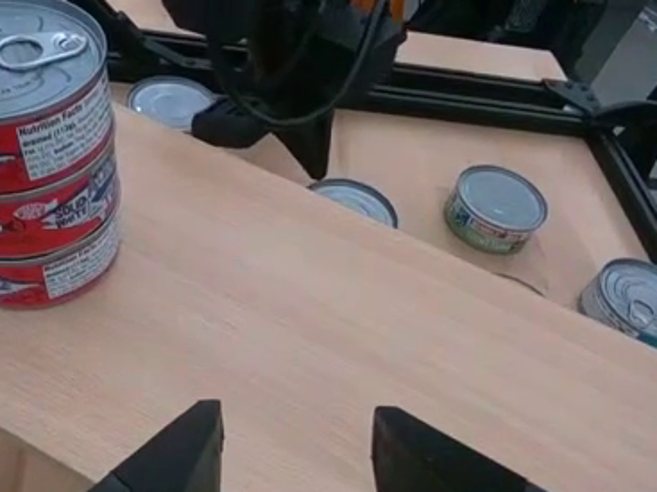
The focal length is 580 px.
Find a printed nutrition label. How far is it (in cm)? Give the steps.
Position in the image: (59, 140)
Opposite edges: (59, 113), (84, 155)
Span in pixels = √((84 − 59)² + (155 − 113)²) = 49 px
Actual span ≈ 1.7 cm
Distance from the camera = focal length × actual span ÷ span in pixels = 580 × 1.7 ÷ 49 = 20.1 cm
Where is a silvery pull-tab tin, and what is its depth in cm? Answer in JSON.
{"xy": [636, 297], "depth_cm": 48.2}
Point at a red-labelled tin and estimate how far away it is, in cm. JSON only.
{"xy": [8, 226], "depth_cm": 21.0}
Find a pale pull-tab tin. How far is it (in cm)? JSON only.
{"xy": [59, 45], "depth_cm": 20.5}
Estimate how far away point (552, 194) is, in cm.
59.1
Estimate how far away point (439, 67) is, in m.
0.66
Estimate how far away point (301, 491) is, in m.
0.22
